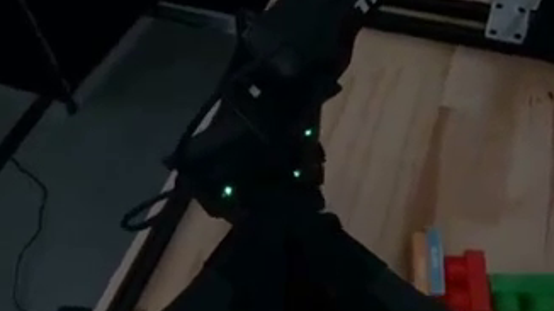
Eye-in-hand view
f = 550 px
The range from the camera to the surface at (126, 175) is 68.8in.
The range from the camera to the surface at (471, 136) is 27.6in.
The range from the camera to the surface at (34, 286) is 60.5in.
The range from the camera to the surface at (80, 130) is 73.5in.
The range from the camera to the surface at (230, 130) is 17.2in.
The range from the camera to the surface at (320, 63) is 15.9in.
